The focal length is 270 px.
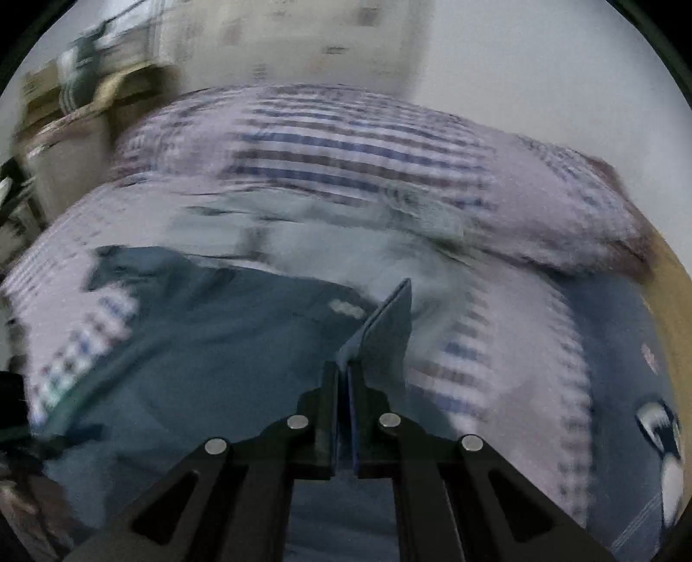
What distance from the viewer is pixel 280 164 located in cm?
58.2

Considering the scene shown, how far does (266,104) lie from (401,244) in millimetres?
562

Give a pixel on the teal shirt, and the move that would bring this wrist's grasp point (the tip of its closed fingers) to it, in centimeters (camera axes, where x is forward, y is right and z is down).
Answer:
(194,346), offset (22.0, -21.8, 3.1)

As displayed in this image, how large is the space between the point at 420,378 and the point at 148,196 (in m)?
0.83

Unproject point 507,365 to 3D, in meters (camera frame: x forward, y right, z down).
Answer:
(0.421, 0.312, 0.123)

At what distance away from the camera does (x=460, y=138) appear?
1.856ft

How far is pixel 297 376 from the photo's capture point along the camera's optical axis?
0.33m

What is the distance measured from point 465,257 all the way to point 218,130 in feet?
2.27

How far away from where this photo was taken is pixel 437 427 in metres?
0.32

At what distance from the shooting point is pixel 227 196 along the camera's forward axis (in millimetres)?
587

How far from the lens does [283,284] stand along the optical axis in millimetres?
430

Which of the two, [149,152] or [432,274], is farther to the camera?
[149,152]

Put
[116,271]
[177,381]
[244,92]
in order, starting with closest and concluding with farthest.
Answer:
[177,381]
[116,271]
[244,92]

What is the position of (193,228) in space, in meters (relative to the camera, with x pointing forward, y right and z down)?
(0.497, -0.318, -0.156)

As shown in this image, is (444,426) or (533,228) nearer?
(444,426)

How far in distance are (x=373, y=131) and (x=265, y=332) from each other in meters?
0.53

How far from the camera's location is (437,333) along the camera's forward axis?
1.302 feet

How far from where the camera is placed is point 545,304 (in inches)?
22.07
